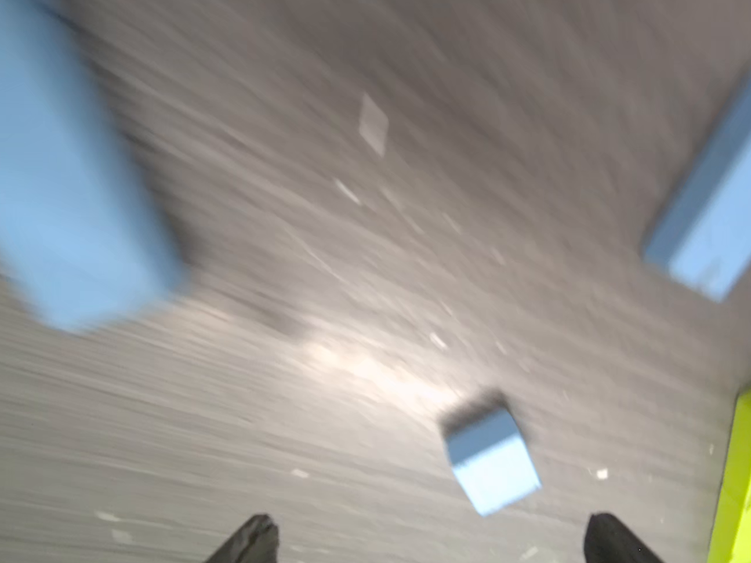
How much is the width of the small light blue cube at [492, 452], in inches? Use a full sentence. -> A grasp on the small light blue cube at [492, 452] requires a jaw opening of about 1.1 in.
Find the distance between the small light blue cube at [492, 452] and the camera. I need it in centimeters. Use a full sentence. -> Looking through the camera, the small light blue cube at [492, 452] is about 14.3 cm away.
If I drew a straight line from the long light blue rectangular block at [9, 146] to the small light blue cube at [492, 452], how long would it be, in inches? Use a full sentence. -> A straight line from the long light blue rectangular block at [9, 146] to the small light blue cube at [492, 452] would be 5.9 in long.
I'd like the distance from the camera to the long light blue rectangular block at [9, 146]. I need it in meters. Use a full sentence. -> From the viewpoint of this photo, the long light blue rectangular block at [9, 146] is 0.079 m away.
